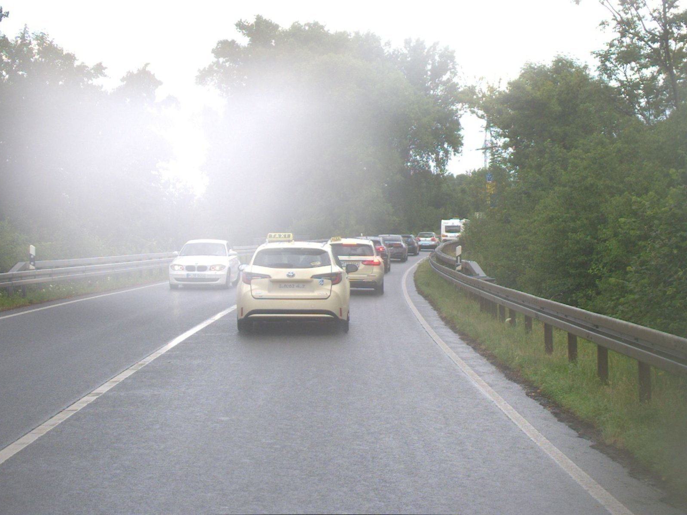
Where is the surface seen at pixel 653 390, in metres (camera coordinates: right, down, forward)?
(2.67, 1.14, 12.71)

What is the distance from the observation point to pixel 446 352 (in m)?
19.4

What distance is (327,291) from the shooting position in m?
22.1

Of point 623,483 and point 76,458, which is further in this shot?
point 76,458

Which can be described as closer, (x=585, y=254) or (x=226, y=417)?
(x=226, y=417)

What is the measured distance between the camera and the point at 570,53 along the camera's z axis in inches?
2230

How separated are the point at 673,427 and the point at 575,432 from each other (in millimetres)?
815

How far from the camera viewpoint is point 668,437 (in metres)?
9.93

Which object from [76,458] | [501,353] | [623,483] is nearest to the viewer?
[623,483]

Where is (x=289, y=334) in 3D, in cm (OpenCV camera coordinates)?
(-83, 118, 2271)

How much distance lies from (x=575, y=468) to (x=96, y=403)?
17.1 feet

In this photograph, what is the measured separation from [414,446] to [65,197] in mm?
37752

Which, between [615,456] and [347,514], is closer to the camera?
[347,514]

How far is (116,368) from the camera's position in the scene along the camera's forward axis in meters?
16.9

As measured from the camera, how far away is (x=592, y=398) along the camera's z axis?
1301cm

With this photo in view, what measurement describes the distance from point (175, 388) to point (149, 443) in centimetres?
377

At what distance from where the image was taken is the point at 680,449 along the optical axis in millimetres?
9870

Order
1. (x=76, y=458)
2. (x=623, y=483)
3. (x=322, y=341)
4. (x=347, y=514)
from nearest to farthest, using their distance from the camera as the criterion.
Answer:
(x=347, y=514)
(x=623, y=483)
(x=76, y=458)
(x=322, y=341)

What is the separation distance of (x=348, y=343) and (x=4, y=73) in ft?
96.8

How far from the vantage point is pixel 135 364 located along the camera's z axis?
1747 cm

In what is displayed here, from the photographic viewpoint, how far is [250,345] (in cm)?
2016

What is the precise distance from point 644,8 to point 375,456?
2855 cm

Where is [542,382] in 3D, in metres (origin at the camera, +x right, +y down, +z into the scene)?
(2.04, 1.27, 15.08)
